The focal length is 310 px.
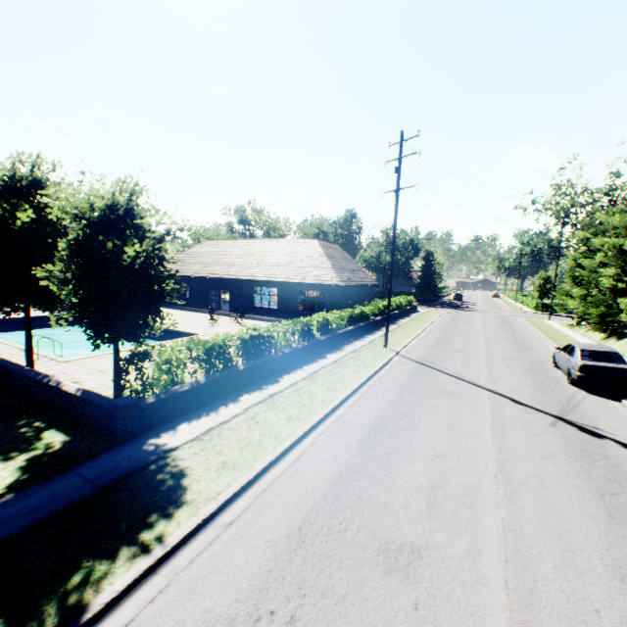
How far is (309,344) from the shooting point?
50.6 feet

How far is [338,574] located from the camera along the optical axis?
4.41 meters

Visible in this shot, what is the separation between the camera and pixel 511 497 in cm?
618

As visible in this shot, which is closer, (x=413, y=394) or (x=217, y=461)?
(x=217, y=461)

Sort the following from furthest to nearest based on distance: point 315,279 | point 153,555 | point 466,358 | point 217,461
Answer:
point 315,279 → point 466,358 → point 217,461 → point 153,555

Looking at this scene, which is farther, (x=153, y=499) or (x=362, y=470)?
(x=362, y=470)

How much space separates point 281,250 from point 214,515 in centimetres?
2903

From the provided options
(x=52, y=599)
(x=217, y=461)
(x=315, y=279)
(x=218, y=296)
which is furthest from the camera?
(x=218, y=296)

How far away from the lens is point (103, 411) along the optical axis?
7.76 metres

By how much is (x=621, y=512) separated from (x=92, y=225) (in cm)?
1352

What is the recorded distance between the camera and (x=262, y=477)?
254 inches

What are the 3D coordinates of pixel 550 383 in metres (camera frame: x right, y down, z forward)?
(10.21, 3.02, 13.53)

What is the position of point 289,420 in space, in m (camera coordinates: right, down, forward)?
(-0.67, 2.99, 8.74)

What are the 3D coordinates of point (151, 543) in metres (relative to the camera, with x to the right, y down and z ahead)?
(-2.41, 3.41, 4.65)

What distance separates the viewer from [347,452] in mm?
7516

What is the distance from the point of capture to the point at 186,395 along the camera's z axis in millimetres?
9000

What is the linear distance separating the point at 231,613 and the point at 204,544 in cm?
119

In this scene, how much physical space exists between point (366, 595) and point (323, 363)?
10.5m

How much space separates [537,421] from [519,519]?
5.19 metres

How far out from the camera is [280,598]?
4059 millimetres

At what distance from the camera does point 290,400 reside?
1016 centimetres

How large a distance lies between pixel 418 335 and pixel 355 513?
64.6ft

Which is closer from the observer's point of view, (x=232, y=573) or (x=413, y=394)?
(x=232, y=573)
